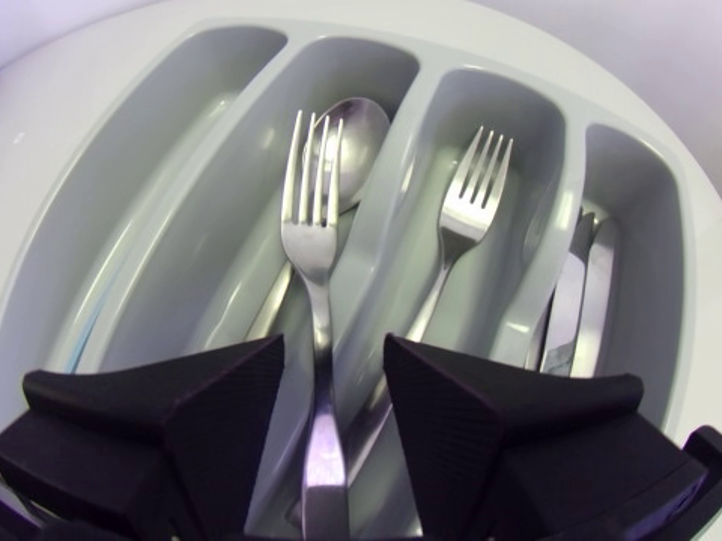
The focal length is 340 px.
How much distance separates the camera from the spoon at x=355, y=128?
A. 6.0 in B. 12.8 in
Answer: A
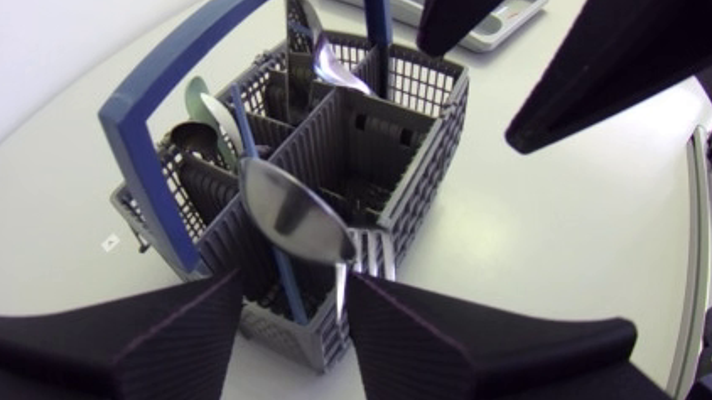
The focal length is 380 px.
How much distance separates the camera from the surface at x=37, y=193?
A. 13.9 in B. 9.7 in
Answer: A
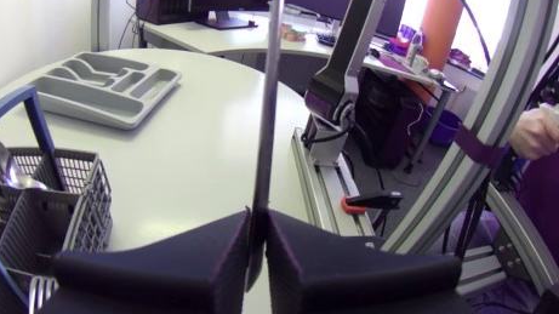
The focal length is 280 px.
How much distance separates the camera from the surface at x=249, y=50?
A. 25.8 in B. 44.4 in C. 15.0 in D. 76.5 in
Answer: B
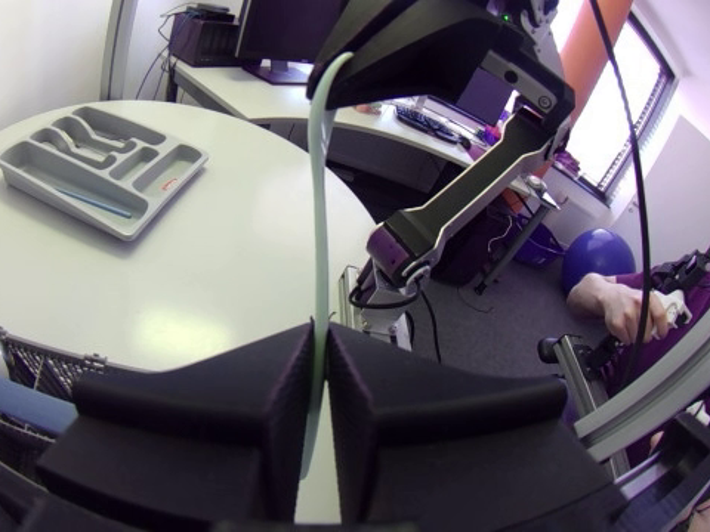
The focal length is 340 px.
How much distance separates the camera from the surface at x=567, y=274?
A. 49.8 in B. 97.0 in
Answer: B
